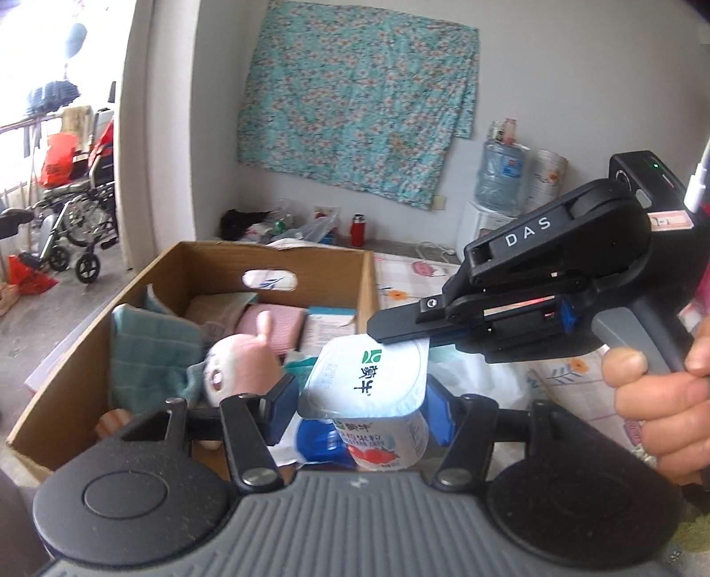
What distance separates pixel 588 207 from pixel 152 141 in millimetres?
1746

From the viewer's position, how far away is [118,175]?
1.18 metres

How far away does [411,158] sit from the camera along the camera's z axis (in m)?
1.80

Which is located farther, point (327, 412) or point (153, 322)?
point (153, 322)

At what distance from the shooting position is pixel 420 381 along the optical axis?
13.0cm

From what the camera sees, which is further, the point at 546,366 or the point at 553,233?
the point at 546,366

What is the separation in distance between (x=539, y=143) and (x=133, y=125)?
2212 millimetres

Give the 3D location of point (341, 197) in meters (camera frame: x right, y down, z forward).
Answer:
(-0.107, -0.626, 1.941)

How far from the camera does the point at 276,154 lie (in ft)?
5.85

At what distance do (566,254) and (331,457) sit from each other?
23.6cm

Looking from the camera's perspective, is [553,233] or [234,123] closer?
[553,233]

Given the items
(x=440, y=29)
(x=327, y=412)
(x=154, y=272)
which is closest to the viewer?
(x=327, y=412)

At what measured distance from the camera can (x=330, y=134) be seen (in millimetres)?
1742

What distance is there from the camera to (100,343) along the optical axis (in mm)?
269

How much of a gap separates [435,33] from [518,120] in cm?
70.8

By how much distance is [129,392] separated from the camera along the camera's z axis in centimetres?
27.3

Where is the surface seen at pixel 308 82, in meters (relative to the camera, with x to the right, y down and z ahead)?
(-0.288, -1.245, 1.578)

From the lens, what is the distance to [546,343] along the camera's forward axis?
0.527ft

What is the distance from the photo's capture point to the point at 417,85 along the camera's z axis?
156.7cm

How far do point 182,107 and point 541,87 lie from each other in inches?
77.01

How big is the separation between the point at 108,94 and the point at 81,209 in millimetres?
950

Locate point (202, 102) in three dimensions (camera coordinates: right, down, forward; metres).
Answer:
(-0.754, -0.958, 1.260)

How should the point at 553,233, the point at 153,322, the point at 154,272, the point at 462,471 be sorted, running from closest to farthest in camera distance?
the point at 462,471
the point at 553,233
the point at 153,322
the point at 154,272
